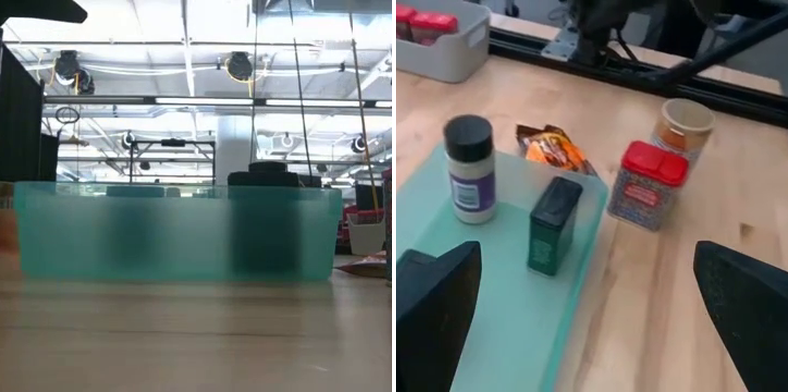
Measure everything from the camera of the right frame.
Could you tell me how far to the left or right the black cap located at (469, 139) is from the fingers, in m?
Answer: 0.084 m to the left
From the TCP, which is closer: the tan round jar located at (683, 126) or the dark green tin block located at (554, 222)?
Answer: The dark green tin block
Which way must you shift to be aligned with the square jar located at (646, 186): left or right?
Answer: Right
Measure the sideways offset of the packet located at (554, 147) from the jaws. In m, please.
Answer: 0.009 m to the left
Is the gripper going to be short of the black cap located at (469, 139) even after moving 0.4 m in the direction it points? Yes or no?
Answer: No
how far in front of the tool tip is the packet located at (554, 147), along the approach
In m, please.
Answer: Around 0.360 m
